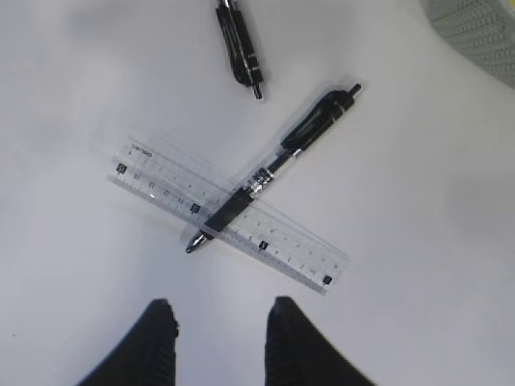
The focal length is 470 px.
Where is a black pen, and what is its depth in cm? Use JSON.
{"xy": [330, 108], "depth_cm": 28.3}
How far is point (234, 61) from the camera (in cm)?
28.3
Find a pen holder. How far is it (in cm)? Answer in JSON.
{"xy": [484, 29], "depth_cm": 22.4}
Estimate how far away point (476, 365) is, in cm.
31.9
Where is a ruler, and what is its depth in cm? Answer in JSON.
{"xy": [183, 187], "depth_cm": 29.8}
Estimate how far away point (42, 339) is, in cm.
31.3
